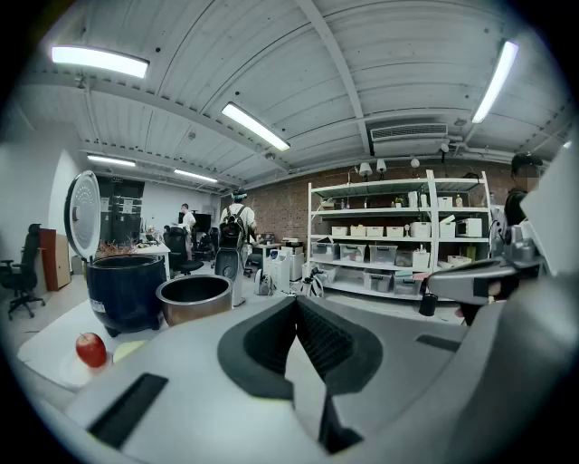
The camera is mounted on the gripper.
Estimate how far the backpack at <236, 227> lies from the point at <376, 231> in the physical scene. ~2.0m
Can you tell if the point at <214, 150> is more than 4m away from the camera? nope
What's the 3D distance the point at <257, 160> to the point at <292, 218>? ~1.8m
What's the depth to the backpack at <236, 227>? ~1.6m
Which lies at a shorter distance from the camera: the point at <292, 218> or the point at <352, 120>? the point at <352, 120>
